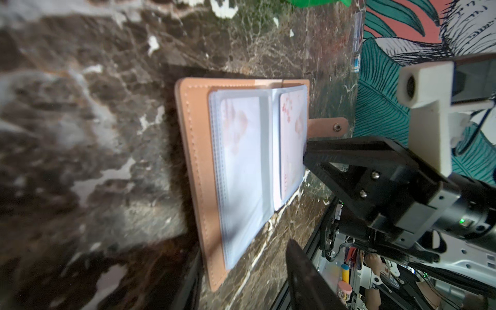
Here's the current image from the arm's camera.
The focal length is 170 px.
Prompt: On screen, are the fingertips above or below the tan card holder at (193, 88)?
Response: The fingertips appear below the tan card holder at (193, 88) in the photo.

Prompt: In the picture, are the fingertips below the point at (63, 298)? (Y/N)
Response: N.

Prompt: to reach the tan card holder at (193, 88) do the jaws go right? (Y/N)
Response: N

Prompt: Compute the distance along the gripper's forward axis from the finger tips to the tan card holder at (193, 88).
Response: The tan card holder at (193, 88) is 0.015 meters ahead.

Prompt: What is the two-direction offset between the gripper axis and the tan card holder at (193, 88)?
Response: The sideways and vertical offset from the gripper's axis to the tan card holder at (193, 88) is 0.020 meters to the left and 0.076 meters up.

